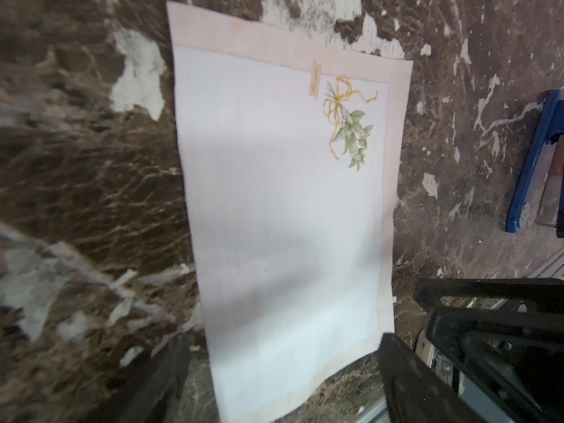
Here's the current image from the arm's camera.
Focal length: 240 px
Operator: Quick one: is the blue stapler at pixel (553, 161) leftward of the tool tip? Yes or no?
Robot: no
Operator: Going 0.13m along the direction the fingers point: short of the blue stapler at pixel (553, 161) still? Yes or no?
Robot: yes
